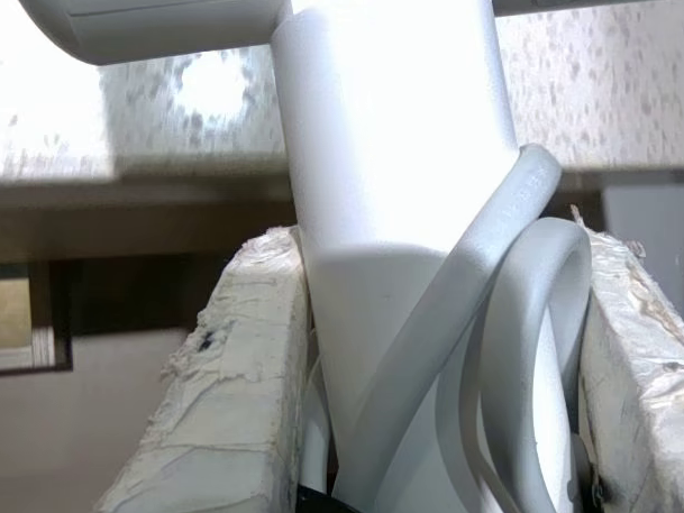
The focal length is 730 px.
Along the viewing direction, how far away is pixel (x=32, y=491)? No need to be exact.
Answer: 0.69 meters
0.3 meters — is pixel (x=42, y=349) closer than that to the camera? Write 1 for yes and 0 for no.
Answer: 0
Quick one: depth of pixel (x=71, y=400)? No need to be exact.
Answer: 0.72 meters
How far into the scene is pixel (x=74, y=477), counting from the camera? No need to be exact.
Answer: 0.71 meters
